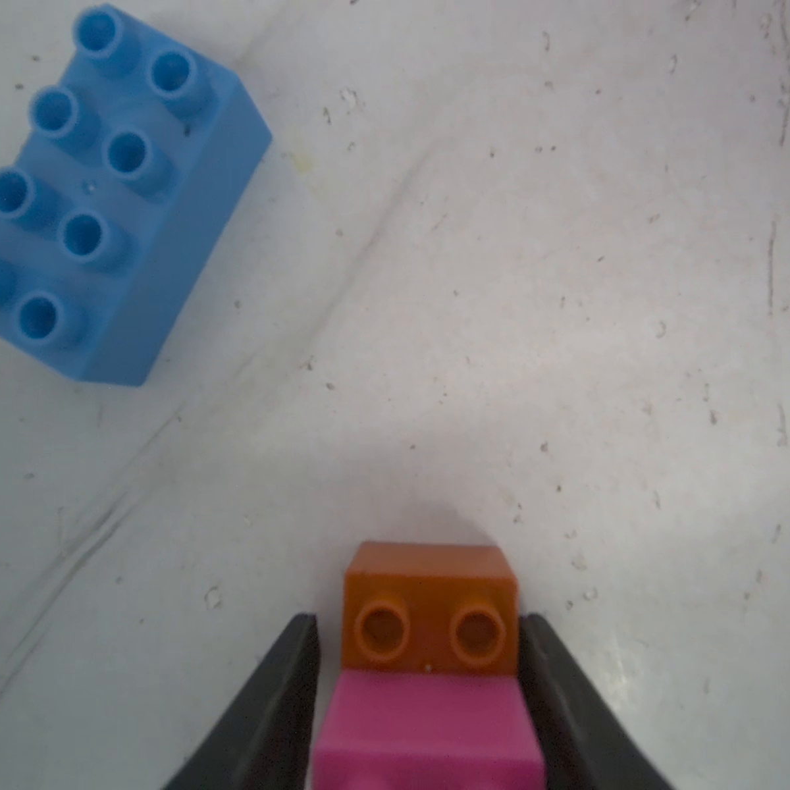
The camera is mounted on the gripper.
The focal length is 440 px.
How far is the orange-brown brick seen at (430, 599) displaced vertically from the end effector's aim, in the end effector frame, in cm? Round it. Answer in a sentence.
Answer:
Moving 2 centimetres up aligns it.
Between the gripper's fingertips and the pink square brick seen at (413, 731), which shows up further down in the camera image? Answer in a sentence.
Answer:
In the camera image, the pink square brick seen at (413, 731) appears further down.
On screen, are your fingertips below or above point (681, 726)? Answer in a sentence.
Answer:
The fingertips appear above point (681, 726) in the photo.
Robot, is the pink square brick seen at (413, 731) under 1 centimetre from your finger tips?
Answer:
nope
